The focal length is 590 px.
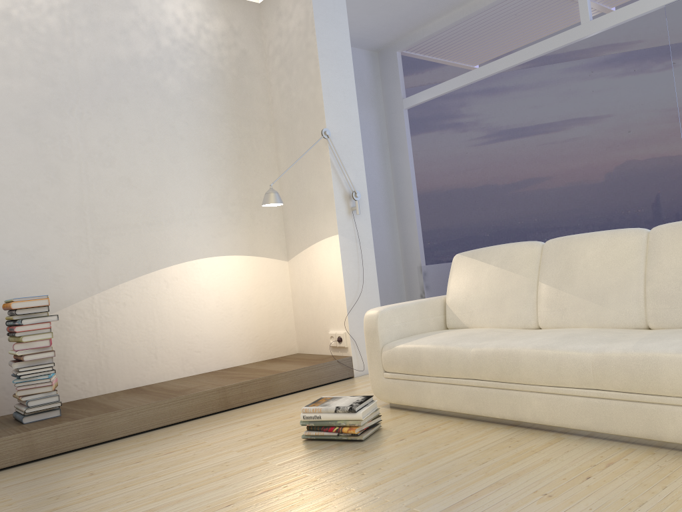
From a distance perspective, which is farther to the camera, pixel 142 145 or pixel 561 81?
pixel 561 81

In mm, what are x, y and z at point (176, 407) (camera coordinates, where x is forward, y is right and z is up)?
(3555, -988, -912)

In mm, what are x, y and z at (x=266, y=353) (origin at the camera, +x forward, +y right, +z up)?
(4804, -604, -794)

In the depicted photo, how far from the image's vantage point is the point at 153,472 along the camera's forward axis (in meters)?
2.65

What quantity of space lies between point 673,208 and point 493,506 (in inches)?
380

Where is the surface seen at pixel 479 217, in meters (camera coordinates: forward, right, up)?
(10.50, 2.46, 0.68)

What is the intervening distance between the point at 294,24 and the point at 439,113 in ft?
20.8

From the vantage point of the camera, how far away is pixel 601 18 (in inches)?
213

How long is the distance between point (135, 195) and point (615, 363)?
10.9 ft

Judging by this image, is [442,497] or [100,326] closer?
[442,497]

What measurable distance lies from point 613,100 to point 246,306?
8239 mm

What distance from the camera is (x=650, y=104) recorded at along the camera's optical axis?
10001 millimetres

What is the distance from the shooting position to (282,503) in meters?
2.11

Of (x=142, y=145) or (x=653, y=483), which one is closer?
(x=653, y=483)

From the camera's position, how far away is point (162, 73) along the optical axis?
4462mm

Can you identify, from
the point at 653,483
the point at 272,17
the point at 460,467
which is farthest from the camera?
the point at 272,17

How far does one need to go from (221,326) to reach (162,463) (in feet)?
6.05

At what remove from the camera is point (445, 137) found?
34.8 feet

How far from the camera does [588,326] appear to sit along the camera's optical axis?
2963mm

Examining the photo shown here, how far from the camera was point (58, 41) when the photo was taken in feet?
13.1

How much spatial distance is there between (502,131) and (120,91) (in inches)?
303

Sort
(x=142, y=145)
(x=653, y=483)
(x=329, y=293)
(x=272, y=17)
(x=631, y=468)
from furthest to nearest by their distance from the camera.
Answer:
(x=272, y=17), (x=329, y=293), (x=142, y=145), (x=631, y=468), (x=653, y=483)

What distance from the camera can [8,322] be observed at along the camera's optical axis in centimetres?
340
